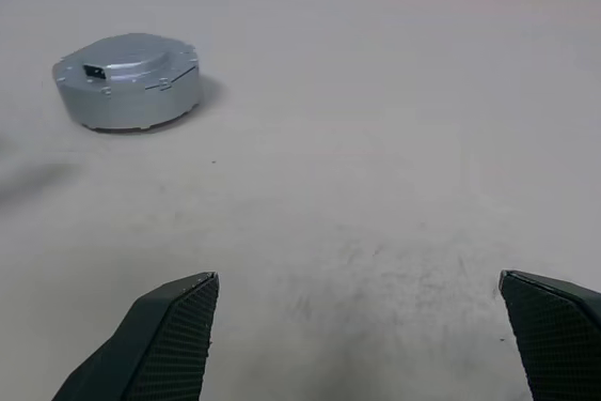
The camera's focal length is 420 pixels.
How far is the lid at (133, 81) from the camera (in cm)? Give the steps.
True span ≈ 8.5 cm
Edges: (59, 91), (198, 73)
Span in pixels = √((198 − 59)² + (91 − 73)²) = 140 px
Distance = focal length × true span ÷ span in pixels = 420 × 8.5 ÷ 140 = 25.5 cm
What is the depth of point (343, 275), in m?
0.184
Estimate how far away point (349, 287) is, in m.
0.180
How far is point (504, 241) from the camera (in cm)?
20.0
